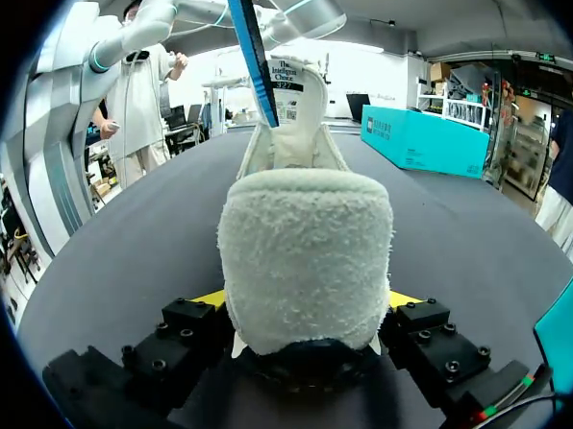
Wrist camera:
Is the tongue at 295,84 more than 8.6cm from where the picture was taken? Write 1 for yes and 0 for no. Answer: 1
Is point 196,156 more than 23cm from where the picture was taken? Write 1 for yes and 0 for no. Answer: 1
Is point 145,286 more than 6cm from where the picture was taken? Write 1 for yes and 0 for no. Answer: 1
Is point 411,314 more than 10cm from where the picture was taken? Write 1 for yes and 0 for no. Answer: 0
Is point 391,258 more than 30cm from where the picture was taken? Write 1 for yes and 0 for no. Answer: 0
Is point 421,117 more than 50cm from where the picture was taken? Write 1 for yes and 0 for no. Answer: 0
What's the camera's distance to point 159,236 (centimeters)? No need to be exact. Leave out the unit. Answer: 22
